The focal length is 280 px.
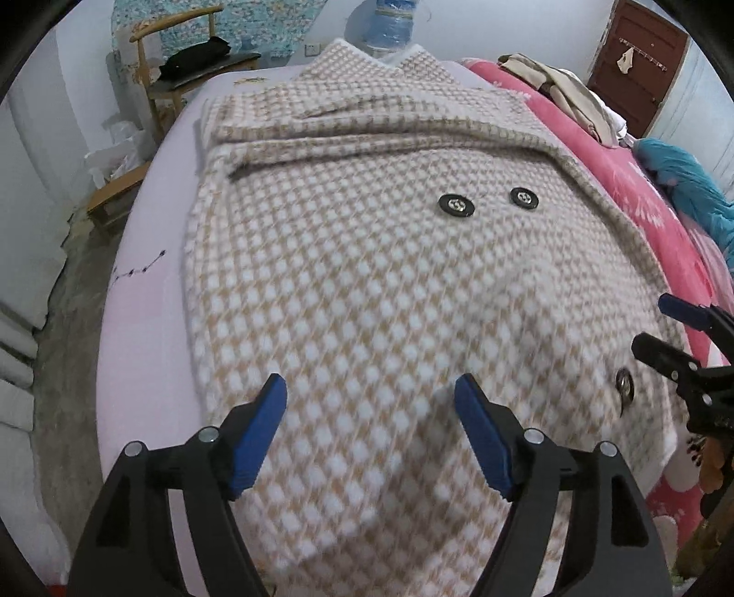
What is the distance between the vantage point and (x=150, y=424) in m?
0.121

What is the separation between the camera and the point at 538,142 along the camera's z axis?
0.251 meters

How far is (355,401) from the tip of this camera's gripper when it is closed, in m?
0.011

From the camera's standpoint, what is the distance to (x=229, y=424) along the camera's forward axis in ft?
0.257

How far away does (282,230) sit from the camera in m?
0.180

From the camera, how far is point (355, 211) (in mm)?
193

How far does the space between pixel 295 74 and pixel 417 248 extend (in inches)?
18.70

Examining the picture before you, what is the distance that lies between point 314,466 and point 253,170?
0.721ft

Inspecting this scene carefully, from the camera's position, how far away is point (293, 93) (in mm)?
229

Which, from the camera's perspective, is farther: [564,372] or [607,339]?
[607,339]

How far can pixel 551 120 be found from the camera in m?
0.355

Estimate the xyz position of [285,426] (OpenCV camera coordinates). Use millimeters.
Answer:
(-39, 56, 123)

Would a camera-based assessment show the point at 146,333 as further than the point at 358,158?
No

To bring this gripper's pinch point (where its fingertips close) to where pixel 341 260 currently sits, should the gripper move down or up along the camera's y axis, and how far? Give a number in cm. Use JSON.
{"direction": "up", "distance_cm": 6.5}

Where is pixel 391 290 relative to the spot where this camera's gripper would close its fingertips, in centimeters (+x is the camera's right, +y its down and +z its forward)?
(1.4, -4.6, 3.2)

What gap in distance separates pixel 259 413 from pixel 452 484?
94 mm

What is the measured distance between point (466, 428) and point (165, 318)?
0.184 metres

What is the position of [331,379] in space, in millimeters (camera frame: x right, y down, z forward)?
(-18, 35, 138)

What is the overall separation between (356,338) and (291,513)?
0.312ft

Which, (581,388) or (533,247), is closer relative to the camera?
(581,388)

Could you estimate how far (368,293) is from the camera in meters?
0.161

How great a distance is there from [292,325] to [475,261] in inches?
4.65

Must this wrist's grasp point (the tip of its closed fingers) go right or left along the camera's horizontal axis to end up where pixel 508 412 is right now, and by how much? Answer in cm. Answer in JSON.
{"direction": "right", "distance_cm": 5.0}

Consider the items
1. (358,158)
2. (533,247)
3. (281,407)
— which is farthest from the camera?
(358,158)

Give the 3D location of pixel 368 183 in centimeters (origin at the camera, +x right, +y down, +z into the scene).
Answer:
(0.1, -9.9, 20.8)

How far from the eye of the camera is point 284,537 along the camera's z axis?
9.3 centimetres

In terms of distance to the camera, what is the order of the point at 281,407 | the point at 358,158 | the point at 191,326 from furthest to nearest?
the point at 358,158, the point at 191,326, the point at 281,407
